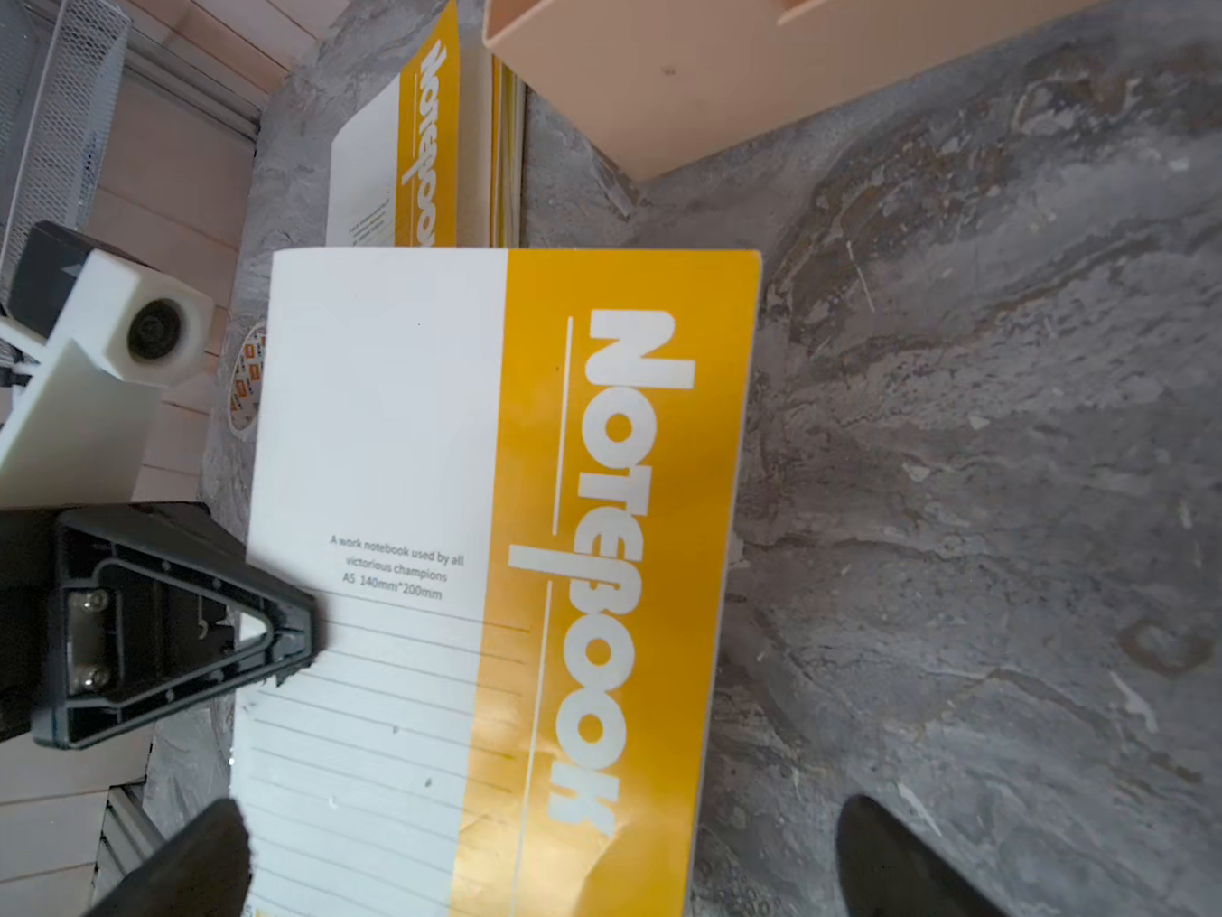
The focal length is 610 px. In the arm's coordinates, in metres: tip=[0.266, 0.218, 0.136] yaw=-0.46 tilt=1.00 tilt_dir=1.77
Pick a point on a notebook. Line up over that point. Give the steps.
Notebook: at (499, 438)
Where the gripper would land: (838, 758)
Gap right in the picture ≈ -0.043 m
Gap up in the picture ≈ 0.078 m
Picture right, in the arm's axes = (cos(yaw), sin(yaw)) = (cos(-0.46), sin(-0.46)) = (0.896, -0.444)
Picture up, in the arm's axes = (-sin(yaw), cos(yaw)) = (0.444, 0.896)
Move = gap right × picture right + gap up × picture up = -0.043 × (0.896, -0.444) + 0.078 × (0.444, 0.896) = (-0.004, 0.089) m
New position = tip + move = (0.266, 0.218) + (-0.004, 0.089) = (0.262, 0.307) m
Length of the move = √((-0.004)² + 0.089²) = 0.089 m
Lined up before moving (within 0.02 m)? 0.089 ≥ 0.02, so no
